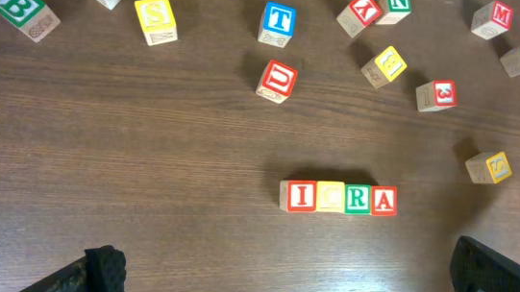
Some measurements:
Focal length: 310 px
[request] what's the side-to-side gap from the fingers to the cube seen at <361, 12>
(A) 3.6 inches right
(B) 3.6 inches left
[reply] A
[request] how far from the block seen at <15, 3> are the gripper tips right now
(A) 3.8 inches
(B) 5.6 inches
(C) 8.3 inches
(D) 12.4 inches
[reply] D
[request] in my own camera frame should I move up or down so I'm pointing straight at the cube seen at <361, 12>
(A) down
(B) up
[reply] B
